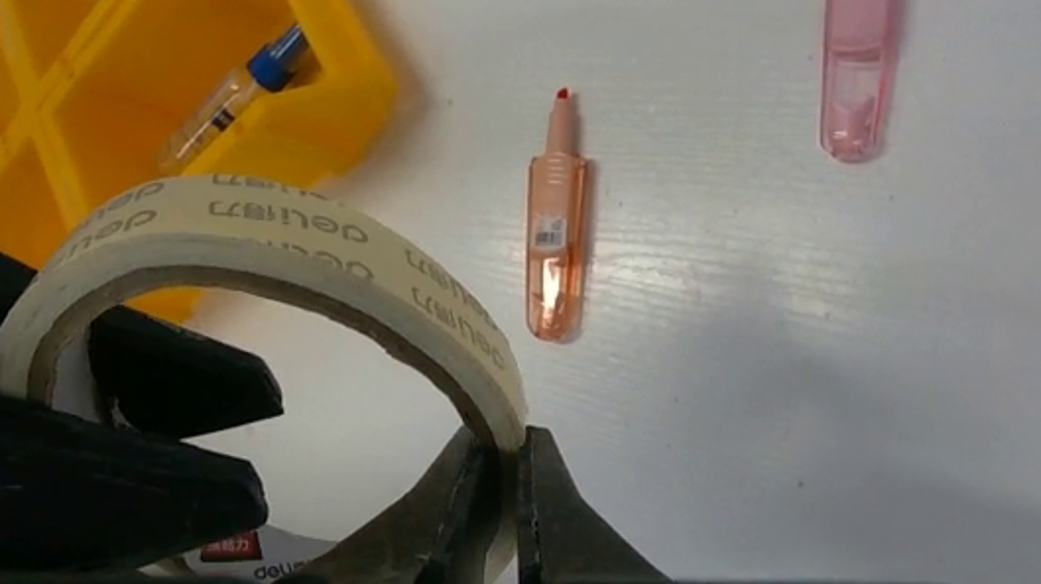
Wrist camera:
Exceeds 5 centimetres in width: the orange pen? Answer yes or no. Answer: No.
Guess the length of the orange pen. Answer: It comes to about 11.2 centimetres.
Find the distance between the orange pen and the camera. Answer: About 34.3 centimetres from the camera.
